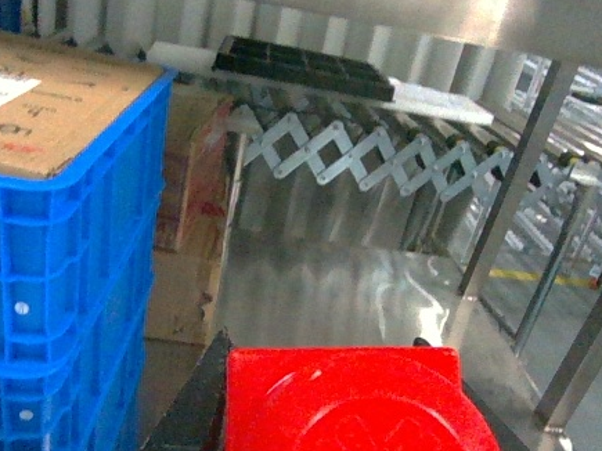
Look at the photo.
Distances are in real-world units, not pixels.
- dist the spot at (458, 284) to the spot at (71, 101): 41.8 in.
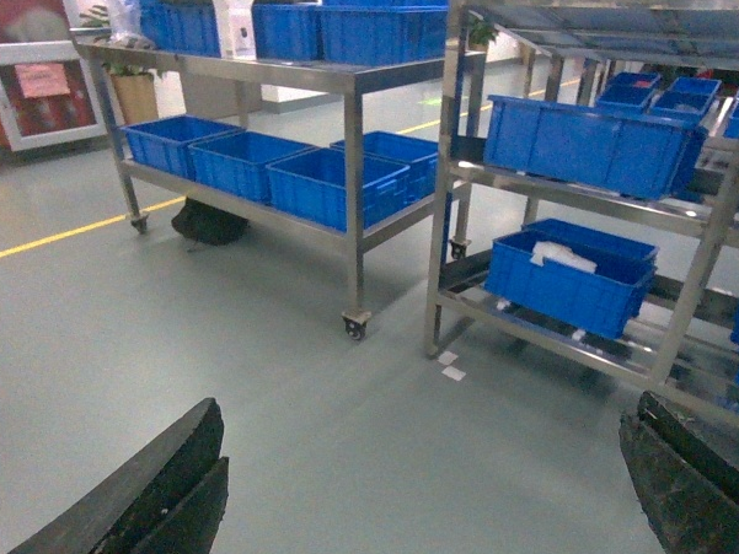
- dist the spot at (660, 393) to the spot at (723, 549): 52.2 in.
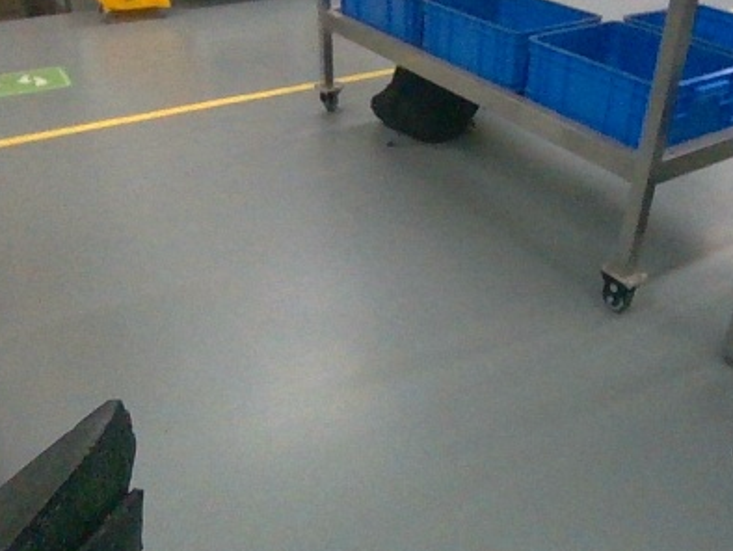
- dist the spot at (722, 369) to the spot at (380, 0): 59.2 in.
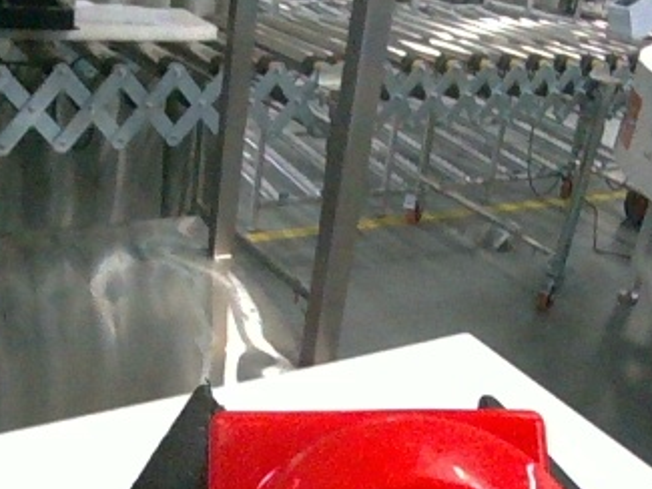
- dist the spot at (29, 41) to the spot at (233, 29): 19.6 in.
